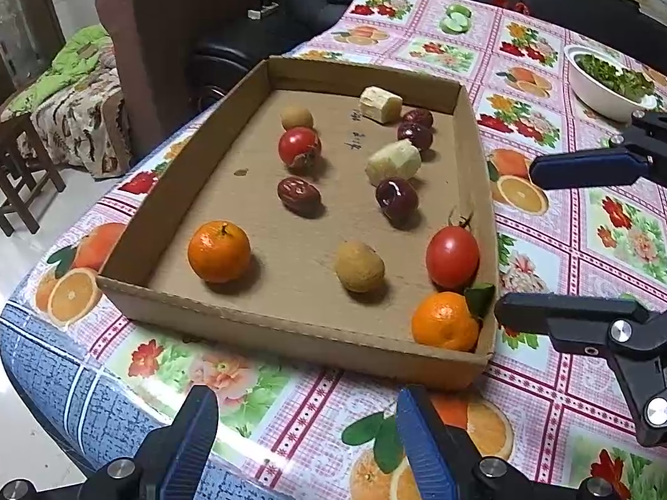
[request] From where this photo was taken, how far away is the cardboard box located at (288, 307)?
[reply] Roughly 21.4 centimeters
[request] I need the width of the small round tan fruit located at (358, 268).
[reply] Roughly 2.7 centimeters
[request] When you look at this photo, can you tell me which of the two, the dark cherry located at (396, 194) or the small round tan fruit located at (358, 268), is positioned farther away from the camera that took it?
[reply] The dark cherry
